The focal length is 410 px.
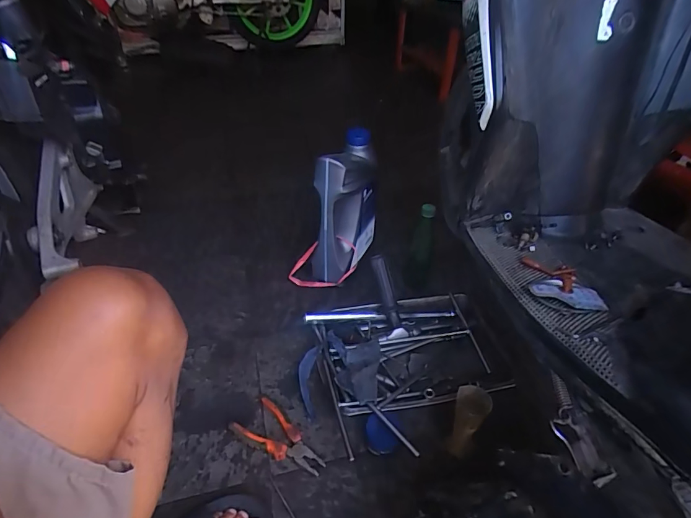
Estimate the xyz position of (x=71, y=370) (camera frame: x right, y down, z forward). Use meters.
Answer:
(-0.212, 0.086, 0.320)

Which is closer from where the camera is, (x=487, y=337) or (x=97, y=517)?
(x=97, y=517)

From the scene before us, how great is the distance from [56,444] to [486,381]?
2.151 ft

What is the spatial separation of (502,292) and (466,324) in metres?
0.275

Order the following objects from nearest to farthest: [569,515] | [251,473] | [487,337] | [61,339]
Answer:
[61,339]
[569,515]
[251,473]
[487,337]

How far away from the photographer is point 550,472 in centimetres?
40.7

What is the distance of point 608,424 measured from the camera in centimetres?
48.3

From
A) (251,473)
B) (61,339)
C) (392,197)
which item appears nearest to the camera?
(61,339)

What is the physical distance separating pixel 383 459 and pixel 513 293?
33.5cm

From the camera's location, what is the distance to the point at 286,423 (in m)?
0.702

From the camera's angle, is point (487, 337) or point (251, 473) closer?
point (251, 473)

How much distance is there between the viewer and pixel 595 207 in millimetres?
729

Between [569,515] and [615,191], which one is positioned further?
[615,191]

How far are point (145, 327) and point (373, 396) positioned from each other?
1.382ft

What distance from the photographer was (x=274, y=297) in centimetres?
97.5

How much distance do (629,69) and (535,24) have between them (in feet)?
0.541

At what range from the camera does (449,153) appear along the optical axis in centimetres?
106.7

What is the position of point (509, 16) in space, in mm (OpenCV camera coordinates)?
(247, -365, 621)

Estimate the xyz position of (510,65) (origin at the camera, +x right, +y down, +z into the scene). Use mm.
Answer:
(253, -296, 630)

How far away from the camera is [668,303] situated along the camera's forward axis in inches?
16.79

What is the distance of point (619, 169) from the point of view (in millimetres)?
743

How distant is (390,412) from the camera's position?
2.348 feet

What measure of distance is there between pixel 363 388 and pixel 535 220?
0.417 meters
